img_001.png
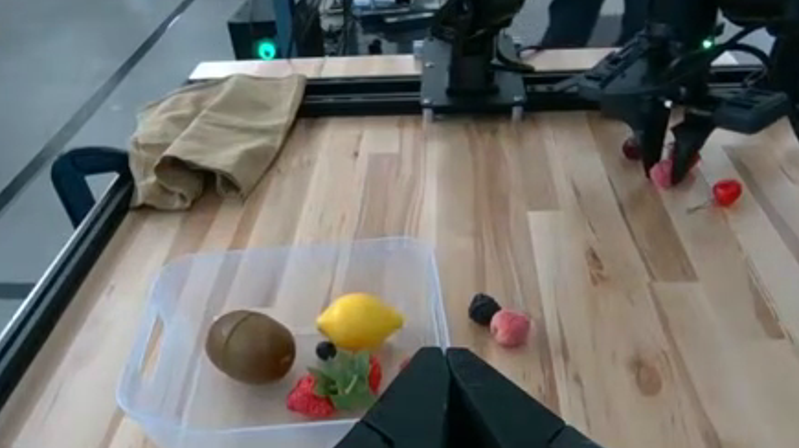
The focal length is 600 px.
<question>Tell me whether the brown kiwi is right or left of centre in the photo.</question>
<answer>Left</answer>
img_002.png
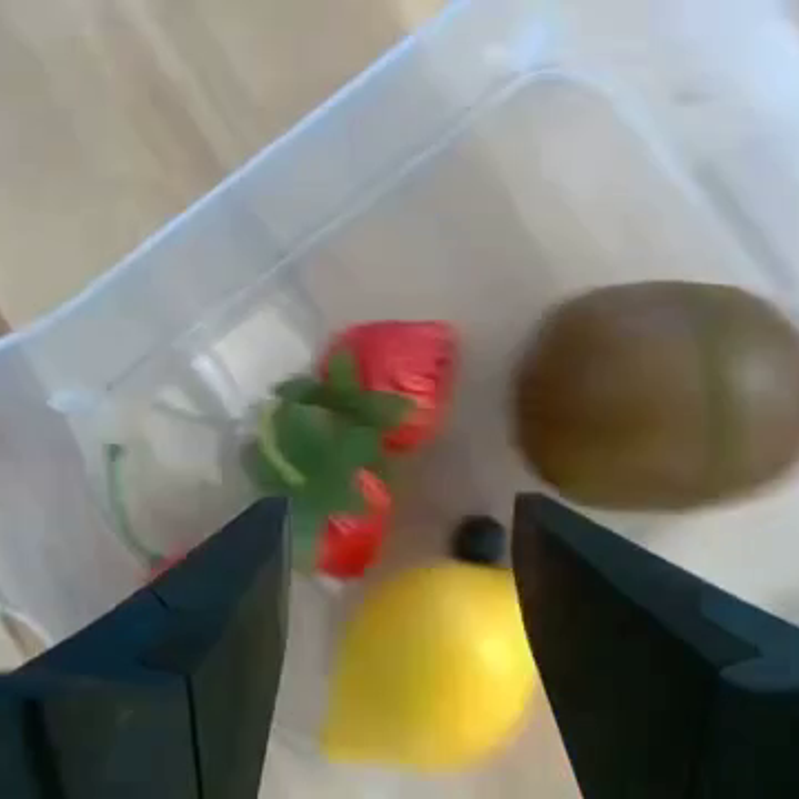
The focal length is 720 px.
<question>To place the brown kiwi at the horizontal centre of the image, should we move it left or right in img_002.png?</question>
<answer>Left</answer>
